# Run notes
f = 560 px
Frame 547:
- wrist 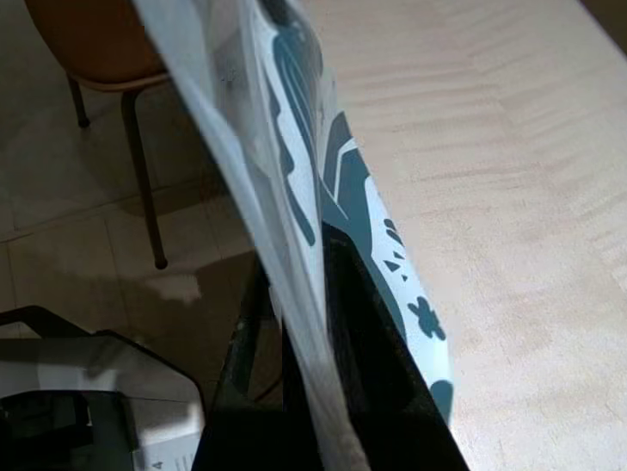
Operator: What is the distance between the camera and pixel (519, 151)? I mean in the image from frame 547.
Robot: Somewhere near 11.2 inches.
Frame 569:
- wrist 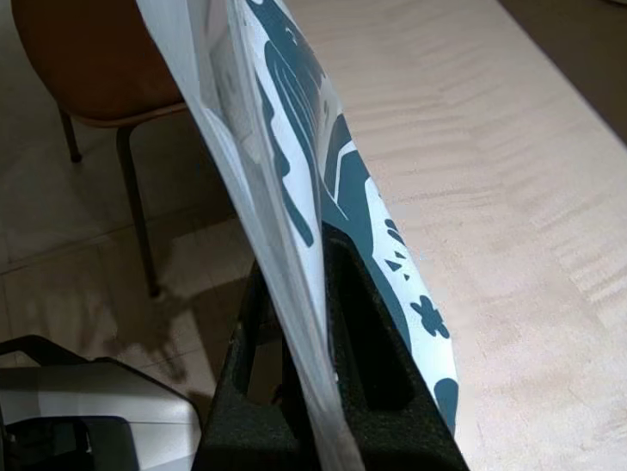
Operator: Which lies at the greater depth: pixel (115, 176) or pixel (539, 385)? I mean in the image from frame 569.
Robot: It would be pixel (115, 176).
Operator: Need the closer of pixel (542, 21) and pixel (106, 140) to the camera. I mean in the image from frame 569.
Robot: Pretty sure it's pixel (542, 21).
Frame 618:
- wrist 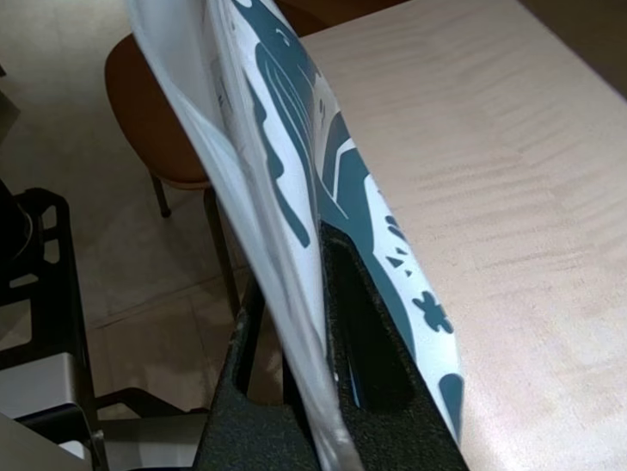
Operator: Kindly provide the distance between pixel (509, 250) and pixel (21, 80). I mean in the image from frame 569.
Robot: About 59.2 inches, straight-line.
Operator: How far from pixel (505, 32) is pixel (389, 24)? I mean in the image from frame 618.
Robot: About 3.3 inches.
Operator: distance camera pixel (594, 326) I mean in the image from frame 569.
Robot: Roughly 10.9 inches.
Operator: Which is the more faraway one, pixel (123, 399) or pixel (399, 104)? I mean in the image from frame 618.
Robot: Pixel (123, 399) is farther.
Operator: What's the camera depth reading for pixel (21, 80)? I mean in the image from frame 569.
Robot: Estimated at 56.3 inches.
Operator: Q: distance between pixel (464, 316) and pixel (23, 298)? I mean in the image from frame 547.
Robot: I'd say 41.2 inches.
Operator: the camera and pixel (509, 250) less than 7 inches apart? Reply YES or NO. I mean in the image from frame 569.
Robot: NO
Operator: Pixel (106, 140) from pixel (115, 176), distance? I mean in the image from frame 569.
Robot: Roughly 4.6 inches.
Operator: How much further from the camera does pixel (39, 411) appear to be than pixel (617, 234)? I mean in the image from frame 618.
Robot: My estimate is 5.9 inches.
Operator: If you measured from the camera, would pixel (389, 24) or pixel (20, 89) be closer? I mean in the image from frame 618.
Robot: Pixel (389, 24).
